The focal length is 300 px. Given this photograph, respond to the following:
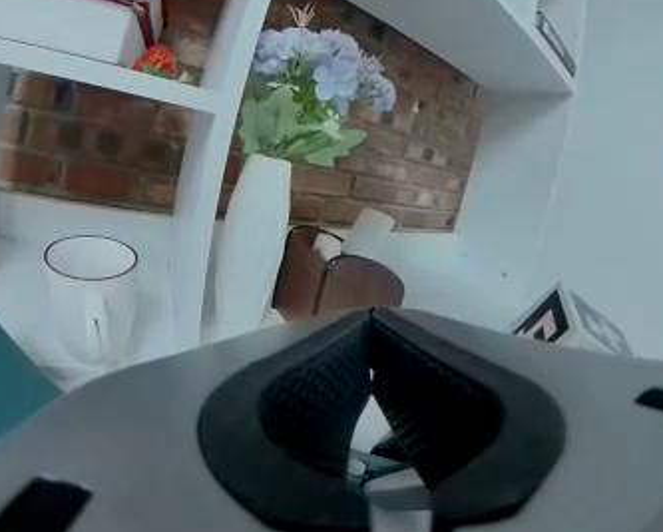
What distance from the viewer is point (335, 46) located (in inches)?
9.15

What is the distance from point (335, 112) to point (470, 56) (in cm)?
44.3

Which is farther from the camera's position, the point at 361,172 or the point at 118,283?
the point at 361,172

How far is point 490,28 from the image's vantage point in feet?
1.111

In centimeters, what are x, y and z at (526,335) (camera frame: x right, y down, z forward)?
(11.9, 5.1, 17.4)

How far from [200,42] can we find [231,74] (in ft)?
1.035

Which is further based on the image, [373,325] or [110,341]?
[110,341]

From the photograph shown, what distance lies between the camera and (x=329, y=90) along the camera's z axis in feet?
0.806

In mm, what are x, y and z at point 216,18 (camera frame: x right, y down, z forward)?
(-201, -375, 359)

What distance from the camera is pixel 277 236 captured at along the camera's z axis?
324mm

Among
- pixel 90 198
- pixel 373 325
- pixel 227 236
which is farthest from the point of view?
pixel 90 198

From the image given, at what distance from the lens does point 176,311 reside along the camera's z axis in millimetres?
289

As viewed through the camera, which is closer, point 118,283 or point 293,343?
point 293,343

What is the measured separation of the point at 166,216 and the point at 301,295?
24.4 centimetres

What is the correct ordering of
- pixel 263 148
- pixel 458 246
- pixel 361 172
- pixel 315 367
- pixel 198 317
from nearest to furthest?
pixel 315 367, pixel 198 317, pixel 263 148, pixel 361 172, pixel 458 246

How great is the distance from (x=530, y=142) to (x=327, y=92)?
609 mm

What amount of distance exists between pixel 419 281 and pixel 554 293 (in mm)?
485

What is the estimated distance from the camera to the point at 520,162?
62.0 cm

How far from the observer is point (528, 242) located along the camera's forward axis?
639mm

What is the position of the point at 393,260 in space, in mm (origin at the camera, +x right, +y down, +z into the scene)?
(141, -11, 698)

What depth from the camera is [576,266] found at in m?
0.558

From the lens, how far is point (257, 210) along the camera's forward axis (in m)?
0.303

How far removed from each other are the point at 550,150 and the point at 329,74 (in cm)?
60.7
